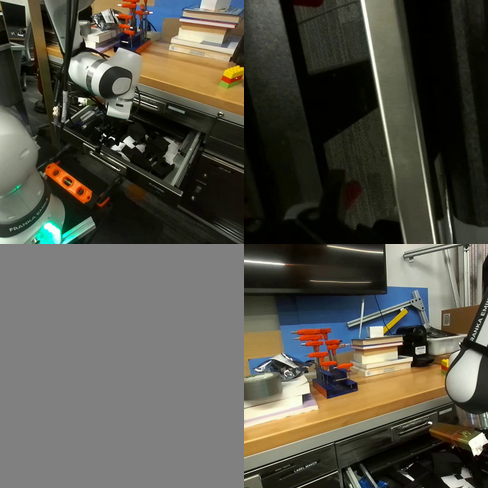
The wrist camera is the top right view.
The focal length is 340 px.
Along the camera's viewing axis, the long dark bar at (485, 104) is 174mm out.
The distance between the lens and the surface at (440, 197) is 183mm.
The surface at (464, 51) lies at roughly 167mm from the camera.
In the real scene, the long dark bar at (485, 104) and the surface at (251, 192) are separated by 168mm, point to point.
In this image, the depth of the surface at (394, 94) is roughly 152mm.
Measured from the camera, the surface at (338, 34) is 1036mm away.
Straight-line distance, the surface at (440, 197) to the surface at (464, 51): 77mm.
